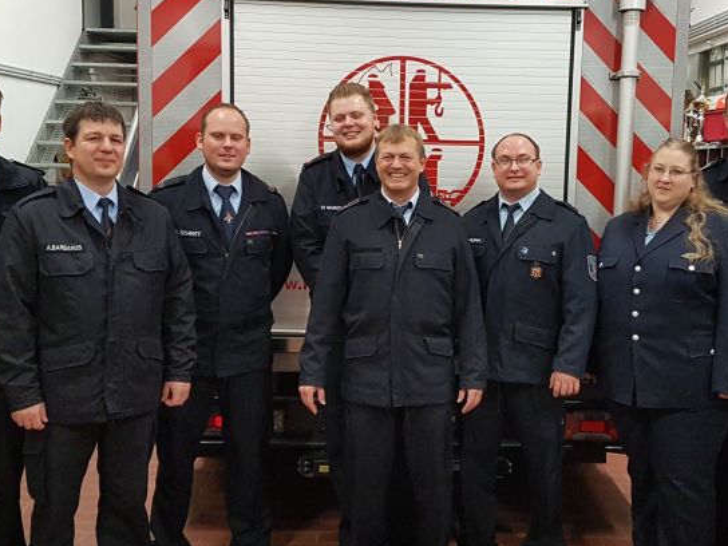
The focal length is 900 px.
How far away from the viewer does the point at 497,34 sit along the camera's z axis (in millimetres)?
3656

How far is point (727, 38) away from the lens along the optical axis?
1017cm

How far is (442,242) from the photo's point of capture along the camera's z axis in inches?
125

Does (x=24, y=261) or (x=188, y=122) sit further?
(x=188, y=122)

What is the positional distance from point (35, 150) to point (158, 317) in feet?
25.1

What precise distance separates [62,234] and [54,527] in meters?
0.96

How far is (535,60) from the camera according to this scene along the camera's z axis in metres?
3.68

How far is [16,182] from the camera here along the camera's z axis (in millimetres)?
3119

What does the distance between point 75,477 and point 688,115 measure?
301 inches

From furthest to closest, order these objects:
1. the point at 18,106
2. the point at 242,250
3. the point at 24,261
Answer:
the point at 18,106
the point at 242,250
the point at 24,261

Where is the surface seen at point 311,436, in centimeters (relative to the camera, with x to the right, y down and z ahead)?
(-23, 71, 390)

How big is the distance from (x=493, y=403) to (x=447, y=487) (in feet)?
1.18

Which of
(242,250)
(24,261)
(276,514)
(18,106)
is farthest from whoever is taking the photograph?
(18,106)

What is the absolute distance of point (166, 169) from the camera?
12.3 ft

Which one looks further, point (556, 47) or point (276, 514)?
point (276, 514)

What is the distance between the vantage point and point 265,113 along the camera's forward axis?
370cm

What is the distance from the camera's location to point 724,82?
10484mm

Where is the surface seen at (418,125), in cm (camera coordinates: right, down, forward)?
(22, -60, 369)

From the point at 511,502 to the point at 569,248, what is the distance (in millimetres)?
1861

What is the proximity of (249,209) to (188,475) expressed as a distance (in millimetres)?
1063

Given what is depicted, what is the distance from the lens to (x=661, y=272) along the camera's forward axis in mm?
3083

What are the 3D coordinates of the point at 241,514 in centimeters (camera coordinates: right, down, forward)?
(-49, 98, 365)
